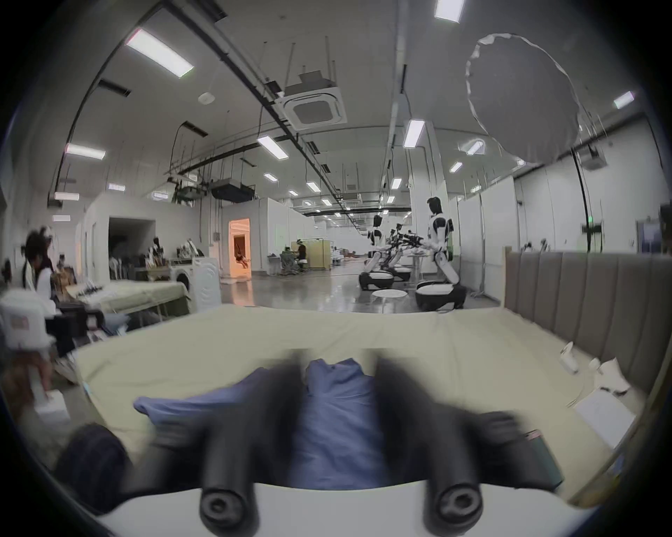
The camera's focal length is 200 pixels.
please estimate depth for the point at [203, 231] approx. 6.79 m
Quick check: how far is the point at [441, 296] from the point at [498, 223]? approx. 1.51 m
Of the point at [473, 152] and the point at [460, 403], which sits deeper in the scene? the point at [473, 152]
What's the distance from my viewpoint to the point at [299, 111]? approx. 2.66 m
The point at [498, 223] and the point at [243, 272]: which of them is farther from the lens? the point at [243, 272]
